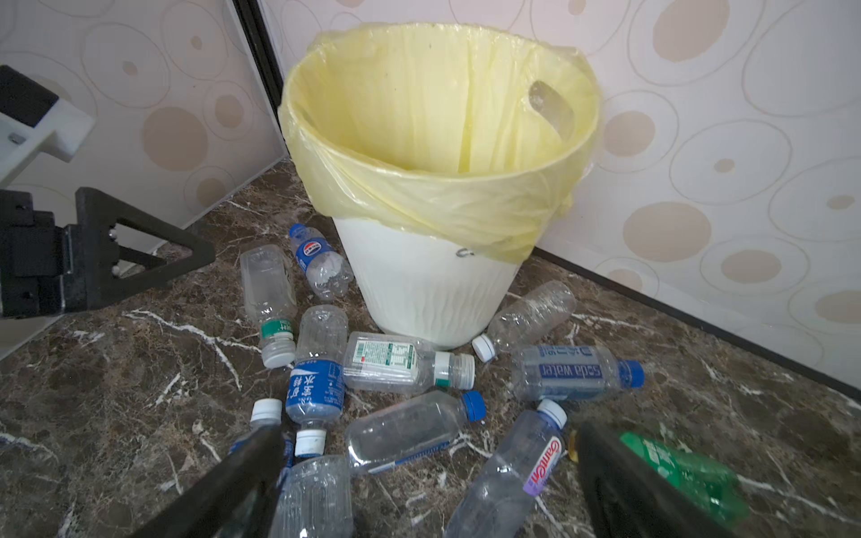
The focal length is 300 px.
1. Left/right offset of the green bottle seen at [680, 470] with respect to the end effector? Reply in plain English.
Looks like 10.1 inches right.
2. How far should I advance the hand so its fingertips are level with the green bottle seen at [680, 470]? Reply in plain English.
Still 4.8 inches.
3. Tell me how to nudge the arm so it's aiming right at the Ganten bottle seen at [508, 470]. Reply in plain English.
Slide 3.3 inches right and 9.0 inches down.
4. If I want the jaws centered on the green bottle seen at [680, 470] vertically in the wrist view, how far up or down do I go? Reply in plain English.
Looks like 8.8 inches down.
